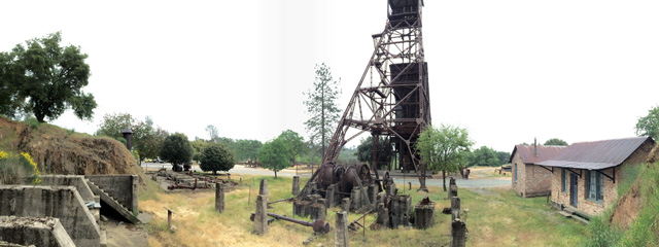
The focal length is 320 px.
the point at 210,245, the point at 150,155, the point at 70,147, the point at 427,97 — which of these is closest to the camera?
the point at 210,245

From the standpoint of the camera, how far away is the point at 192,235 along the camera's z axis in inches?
470

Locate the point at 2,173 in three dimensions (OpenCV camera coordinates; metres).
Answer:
(-10.48, 1.60, 10.16)

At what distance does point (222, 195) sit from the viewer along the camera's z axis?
16547mm

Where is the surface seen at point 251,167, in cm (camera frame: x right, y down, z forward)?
(-1359, 765, 5544)

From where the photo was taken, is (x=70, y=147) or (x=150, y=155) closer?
(x=70, y=147)

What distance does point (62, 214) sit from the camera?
28.5 ft

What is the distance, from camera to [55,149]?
16172mm

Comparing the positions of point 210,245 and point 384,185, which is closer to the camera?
point 210,245

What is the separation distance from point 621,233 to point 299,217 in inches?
509

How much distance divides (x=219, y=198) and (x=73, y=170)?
24.5 ft

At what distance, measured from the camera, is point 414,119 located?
3291cm

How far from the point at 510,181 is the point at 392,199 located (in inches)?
907

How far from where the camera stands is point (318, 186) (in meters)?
22.0

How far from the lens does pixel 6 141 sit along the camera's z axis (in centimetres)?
1473

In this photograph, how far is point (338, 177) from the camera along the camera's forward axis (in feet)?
73.7

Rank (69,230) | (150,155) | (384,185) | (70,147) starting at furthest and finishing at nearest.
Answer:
1. (150,155)
2. (384,185)
3. (70,147)
4. (69,230)

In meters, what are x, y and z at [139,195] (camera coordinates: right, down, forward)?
(-10.39, 3.91, 17.34)

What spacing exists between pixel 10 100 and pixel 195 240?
56.9 ft

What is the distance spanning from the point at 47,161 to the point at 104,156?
7.95ft

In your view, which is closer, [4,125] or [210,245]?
[210,245]

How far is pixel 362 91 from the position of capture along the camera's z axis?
34.4m

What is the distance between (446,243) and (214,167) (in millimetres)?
25515
